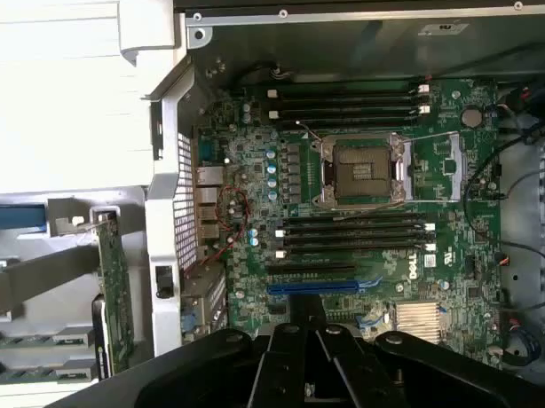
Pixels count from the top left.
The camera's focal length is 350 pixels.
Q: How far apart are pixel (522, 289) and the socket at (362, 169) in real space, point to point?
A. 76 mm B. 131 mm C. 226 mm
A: C
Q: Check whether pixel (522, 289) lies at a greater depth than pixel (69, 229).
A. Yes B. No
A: A
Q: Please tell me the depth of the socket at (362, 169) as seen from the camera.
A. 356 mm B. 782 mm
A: A
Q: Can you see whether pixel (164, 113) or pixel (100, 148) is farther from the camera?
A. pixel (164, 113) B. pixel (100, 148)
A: B
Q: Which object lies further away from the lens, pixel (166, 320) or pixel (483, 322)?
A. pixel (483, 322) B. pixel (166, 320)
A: A
